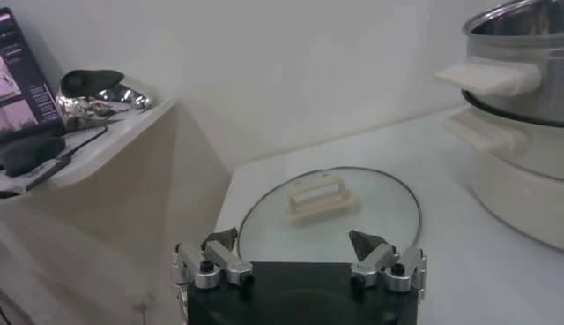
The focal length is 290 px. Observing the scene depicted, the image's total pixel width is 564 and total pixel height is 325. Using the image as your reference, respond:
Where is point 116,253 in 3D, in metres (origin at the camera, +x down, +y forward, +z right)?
(0.273, 0.875, -0.507)

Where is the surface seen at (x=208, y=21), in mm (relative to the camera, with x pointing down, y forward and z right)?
(-281, 570, -148)

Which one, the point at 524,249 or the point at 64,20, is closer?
the point at 524,249

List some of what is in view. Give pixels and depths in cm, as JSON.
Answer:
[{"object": "cream handle", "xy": [318, 196], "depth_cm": 44.2}]

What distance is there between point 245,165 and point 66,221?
563mm

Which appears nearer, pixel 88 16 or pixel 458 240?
pixel 458 240

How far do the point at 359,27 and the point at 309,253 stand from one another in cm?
43.8

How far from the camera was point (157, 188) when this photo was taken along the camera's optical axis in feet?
2.50

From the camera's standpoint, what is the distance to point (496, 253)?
0.33 m

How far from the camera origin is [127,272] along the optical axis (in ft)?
2.99

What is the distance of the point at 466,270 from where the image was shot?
32.0 centimetres

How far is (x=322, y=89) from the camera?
0.63 metres

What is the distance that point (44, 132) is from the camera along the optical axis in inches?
24.50

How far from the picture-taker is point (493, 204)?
35.8 cm

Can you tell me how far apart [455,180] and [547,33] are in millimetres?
213

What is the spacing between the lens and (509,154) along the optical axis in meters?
0.30

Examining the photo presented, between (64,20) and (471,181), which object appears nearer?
(471,181)

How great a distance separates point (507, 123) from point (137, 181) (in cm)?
76.6
